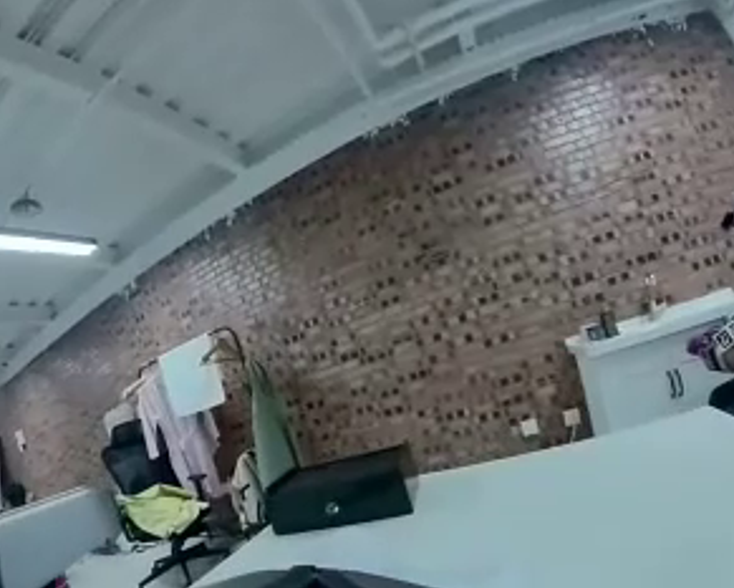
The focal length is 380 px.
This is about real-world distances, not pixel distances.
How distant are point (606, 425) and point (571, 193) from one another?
1.235 metres

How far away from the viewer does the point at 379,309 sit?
233.7 centimetres

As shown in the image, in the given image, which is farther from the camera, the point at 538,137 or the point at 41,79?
the point at 538,137

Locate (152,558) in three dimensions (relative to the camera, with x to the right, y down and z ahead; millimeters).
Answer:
(-1618, 1957, 2136)

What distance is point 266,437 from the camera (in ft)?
6.632

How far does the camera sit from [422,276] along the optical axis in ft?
7.452

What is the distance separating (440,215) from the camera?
227.0 cm

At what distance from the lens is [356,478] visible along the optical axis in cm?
52.4

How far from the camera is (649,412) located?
4.680ft

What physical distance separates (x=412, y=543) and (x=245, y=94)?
259.7 centimetres

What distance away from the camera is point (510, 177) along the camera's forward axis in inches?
84.98

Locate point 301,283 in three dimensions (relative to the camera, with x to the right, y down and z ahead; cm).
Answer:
(-43.1, -7.4, 252.3)

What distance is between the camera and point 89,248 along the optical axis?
7.722 feet

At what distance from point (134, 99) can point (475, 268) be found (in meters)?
2.115

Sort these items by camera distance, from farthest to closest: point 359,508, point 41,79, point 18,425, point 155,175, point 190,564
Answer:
point 18,425 → point 155,175 → point 190,564 → point 41,79 → point 359,508

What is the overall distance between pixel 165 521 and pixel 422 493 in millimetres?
1940
